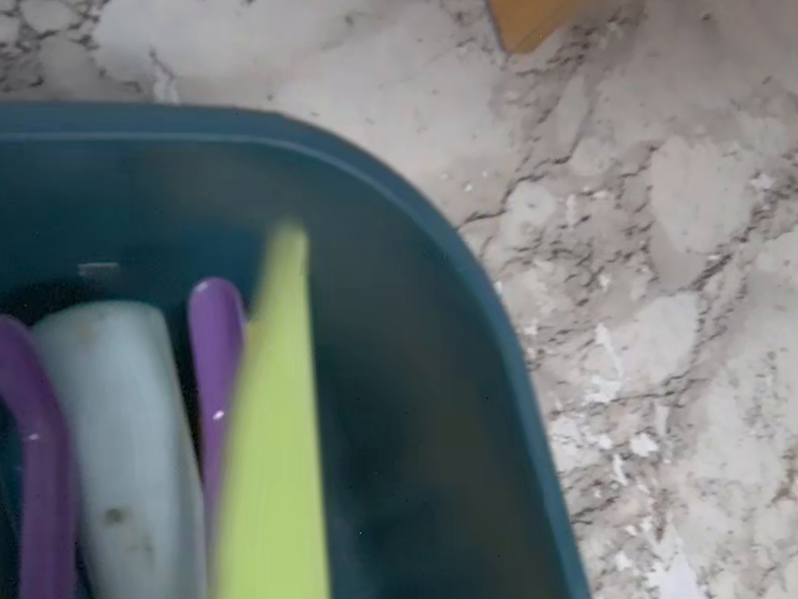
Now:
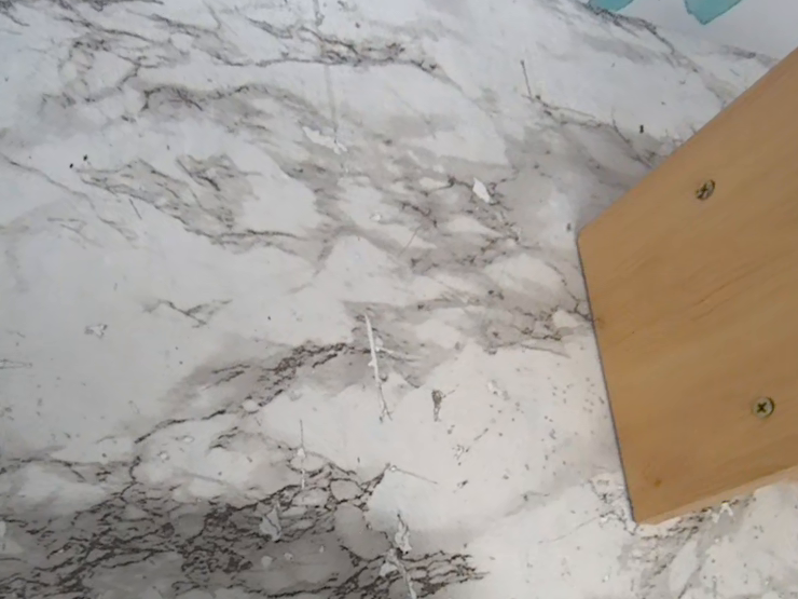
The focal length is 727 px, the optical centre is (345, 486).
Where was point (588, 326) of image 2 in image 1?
out of view
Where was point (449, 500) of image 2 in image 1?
[231, 27]
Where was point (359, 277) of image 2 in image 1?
out of view
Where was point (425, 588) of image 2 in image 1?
hidden
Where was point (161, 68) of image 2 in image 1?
out of view
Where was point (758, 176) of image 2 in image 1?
out of view
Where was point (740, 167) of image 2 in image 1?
out of view
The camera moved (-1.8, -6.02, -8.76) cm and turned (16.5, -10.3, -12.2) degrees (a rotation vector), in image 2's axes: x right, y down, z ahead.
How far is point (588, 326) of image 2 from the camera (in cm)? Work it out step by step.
Same point in image 1: out of view, so can't triangulate
Estimated depth: about 36.7 cm
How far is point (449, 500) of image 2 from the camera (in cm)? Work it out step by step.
Same point in image 1: (231, 27)
Lens distortion: small, but non-square pixels can throw off triangulation
Estimated depth: about 30.7 cm
